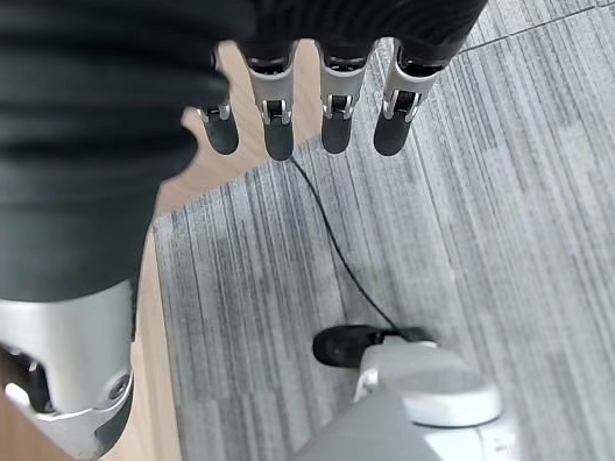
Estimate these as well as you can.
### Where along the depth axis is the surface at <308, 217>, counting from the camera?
65.3cm

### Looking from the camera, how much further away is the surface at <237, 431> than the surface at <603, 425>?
10.0cm

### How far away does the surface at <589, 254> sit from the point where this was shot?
56.9cm

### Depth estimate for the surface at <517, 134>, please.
60.7cm

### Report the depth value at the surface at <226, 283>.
66.8cm

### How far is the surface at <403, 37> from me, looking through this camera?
10.5cm

